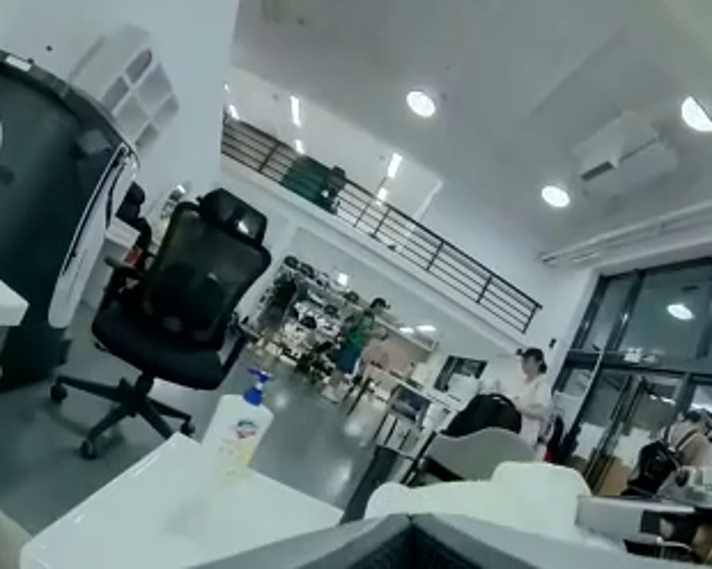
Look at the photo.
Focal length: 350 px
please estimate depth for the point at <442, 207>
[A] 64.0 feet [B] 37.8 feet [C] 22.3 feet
[C]
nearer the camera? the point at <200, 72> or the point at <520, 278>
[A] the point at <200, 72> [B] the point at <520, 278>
[A]
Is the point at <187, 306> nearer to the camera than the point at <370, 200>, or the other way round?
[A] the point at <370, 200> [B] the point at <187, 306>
[B]
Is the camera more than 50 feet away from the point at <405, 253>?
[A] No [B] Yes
[A]
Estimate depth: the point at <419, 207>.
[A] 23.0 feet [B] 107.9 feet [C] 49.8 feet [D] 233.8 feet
[A]
